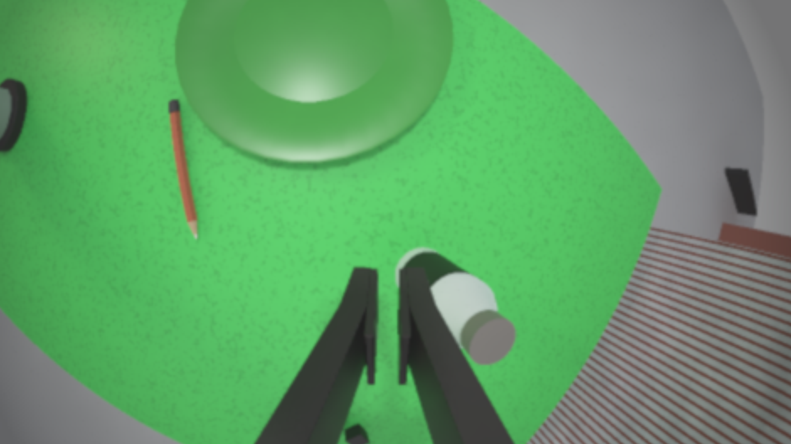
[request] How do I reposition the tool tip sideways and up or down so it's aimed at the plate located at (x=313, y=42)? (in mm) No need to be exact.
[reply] You'd go 66 millimeters to the left and 102 millimeters up.
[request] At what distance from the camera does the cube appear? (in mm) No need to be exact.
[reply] It's roughly 281 millimeters from the lens.
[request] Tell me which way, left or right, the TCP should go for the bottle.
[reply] From what I can see, right.
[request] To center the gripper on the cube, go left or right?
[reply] Looks like left.
